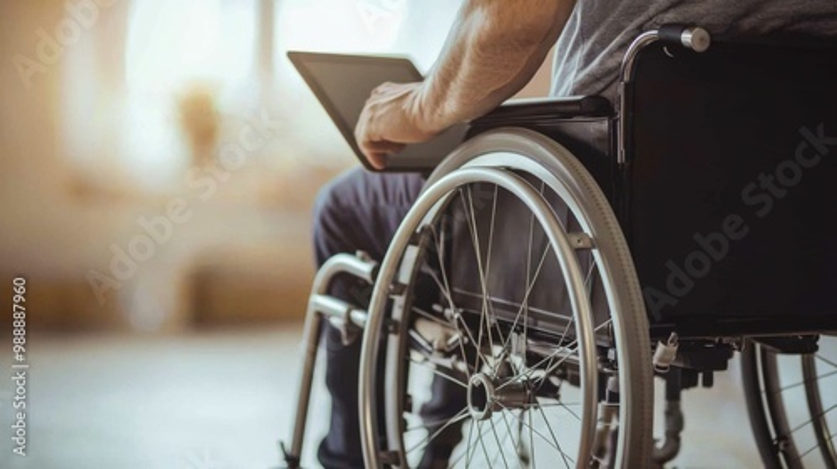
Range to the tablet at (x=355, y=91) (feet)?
7.4 feet, roughly.

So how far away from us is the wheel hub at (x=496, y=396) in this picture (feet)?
The depth is 6.3 feet.

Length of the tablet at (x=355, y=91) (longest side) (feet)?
Somewhere around 0.8 feet.

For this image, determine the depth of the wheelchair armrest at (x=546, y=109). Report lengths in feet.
I'd estimate 6.2 feet.

